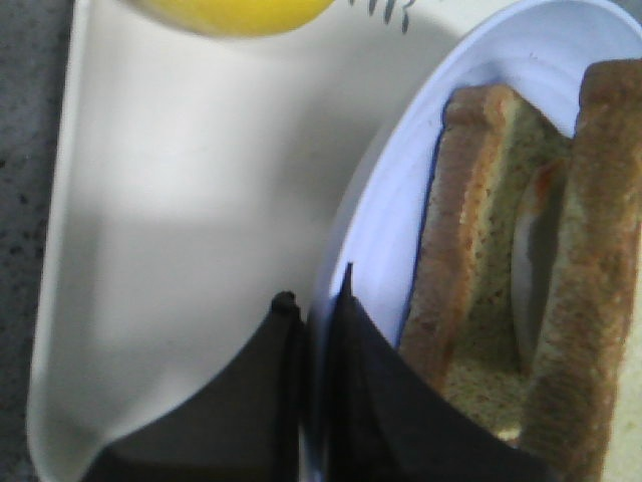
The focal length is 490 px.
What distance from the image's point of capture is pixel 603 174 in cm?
13.1

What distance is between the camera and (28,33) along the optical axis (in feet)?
0.446

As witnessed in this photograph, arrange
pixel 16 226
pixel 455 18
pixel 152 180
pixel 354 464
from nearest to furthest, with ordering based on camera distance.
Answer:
pixel 354 464 < pixel 16 226 < pixel 152 180 < pixel 455 18

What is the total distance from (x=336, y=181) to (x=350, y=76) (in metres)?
0.047

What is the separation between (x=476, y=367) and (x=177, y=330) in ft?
0.312

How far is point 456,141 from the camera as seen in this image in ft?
0.531

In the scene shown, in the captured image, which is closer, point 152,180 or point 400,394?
point 400,394

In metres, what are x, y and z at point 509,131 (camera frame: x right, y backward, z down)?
(0.061, -0.160, -0.028)

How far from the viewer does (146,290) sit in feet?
0.490

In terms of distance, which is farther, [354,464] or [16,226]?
[16,226]

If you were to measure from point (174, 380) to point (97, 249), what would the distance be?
0.046 metres

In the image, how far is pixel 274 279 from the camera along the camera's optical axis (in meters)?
0.179

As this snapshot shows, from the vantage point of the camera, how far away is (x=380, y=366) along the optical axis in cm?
8.7

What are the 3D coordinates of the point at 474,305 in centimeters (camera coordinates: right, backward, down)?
(4.8, -15.5, 2.7)

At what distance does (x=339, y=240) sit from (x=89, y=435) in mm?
86

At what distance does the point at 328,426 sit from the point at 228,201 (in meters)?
0.089

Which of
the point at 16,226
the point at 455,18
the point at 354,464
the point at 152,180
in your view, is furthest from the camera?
the point at 455,18

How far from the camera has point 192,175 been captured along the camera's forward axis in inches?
6.36

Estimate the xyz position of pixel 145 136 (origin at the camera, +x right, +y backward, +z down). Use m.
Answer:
(-0.054, -0.153, -0.026)

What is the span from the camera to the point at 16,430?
4.91 inches

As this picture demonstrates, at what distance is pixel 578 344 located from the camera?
12.6cm

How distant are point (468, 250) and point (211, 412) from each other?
0.344 feet

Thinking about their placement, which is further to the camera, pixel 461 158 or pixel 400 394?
pixel 461 158
